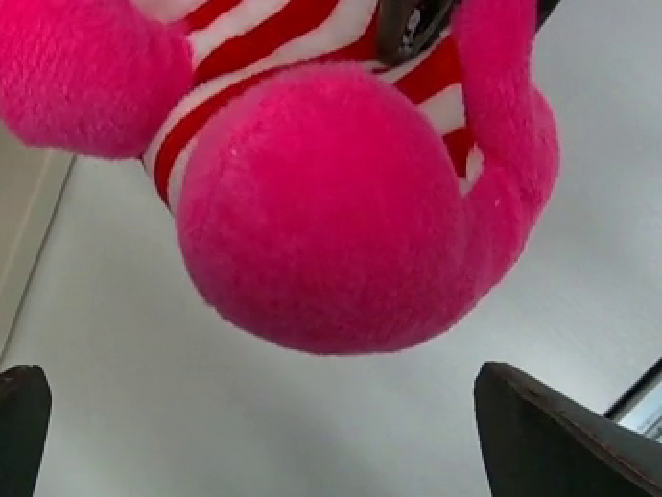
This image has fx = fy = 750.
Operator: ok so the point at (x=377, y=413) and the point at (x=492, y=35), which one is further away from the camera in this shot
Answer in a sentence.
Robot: Measured from the camera, the farther of the point at (x=377, y=413) and the point at (x=492, y=35) is the point at (x=377, y=413).
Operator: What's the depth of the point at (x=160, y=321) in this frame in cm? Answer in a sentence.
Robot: Looking through the camera, the point at (x=160, y=321) is about 42.0cm away.
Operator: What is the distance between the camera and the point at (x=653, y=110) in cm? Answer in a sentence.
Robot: The point at (x=653, y=110) lies at roughly 39.6cm from the camera.
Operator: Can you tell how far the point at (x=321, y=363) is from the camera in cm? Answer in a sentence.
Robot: The picture puts the point at (x=321, y=363) at a depth of 39.8cm.
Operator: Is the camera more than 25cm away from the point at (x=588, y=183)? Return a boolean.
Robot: True
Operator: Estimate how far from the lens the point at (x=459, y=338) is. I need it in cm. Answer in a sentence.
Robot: The point at (x=459, y=338) lies at roughly 38.9cm from the camera.
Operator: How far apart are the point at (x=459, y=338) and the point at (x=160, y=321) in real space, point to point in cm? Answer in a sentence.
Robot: Measured in 3D, the distance from the point at (x=459, y=338) to the point at (x=160, y=321) is 16.6cm.
